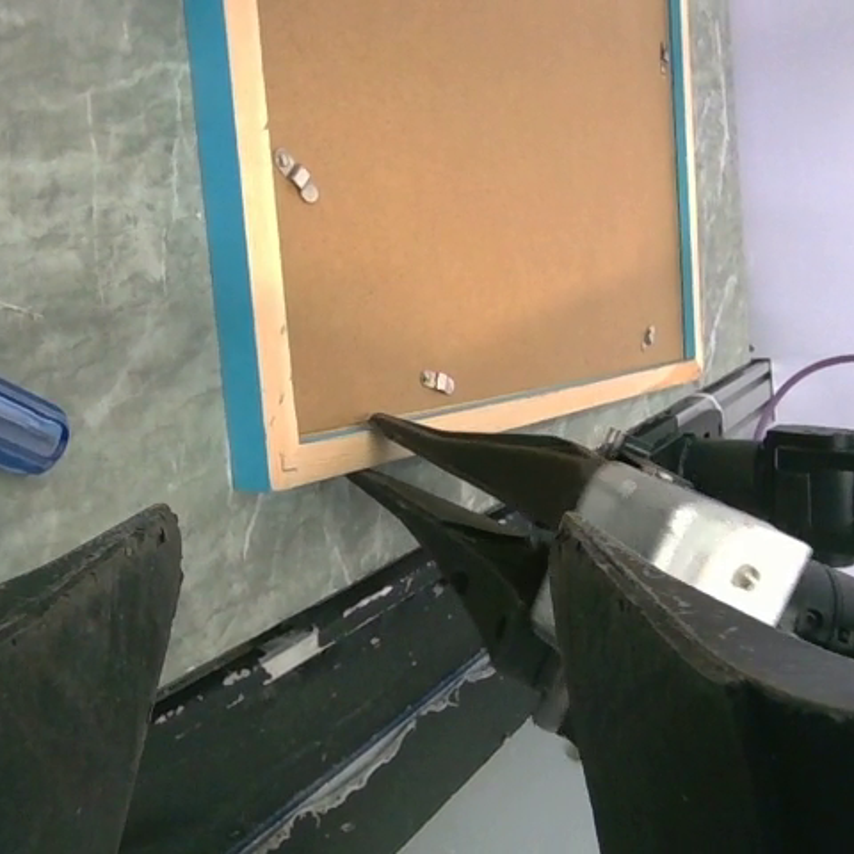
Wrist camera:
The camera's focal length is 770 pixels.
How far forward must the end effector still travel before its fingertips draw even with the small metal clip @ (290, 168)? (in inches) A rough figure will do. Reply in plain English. The small metal clip @ (290, 168) is 7in ahead.
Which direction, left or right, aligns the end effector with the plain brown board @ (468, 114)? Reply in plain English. Looks like right.
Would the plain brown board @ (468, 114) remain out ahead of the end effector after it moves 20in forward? no
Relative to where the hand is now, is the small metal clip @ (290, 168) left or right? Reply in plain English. left
